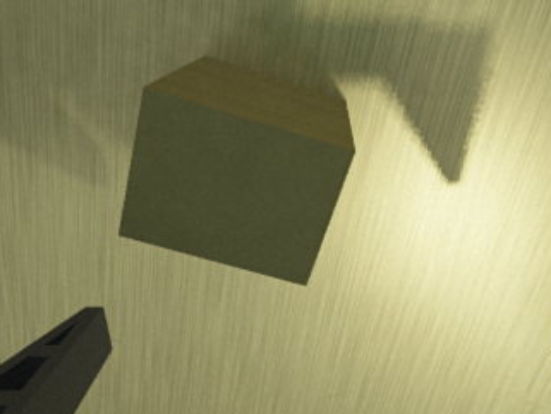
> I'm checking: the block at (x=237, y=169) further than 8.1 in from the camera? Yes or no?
No
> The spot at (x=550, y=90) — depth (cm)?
11.6 cm
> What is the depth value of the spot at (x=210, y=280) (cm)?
15.8 cm
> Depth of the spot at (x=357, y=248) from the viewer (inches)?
5.8 in
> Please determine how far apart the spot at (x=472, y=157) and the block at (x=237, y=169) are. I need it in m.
0.078 m
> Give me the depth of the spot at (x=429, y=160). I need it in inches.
5.1 in
